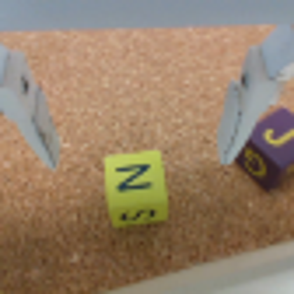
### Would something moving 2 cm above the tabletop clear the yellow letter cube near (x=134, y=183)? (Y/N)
N

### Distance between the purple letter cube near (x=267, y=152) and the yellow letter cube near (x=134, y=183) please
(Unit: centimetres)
Estimated: 8.3 cm.

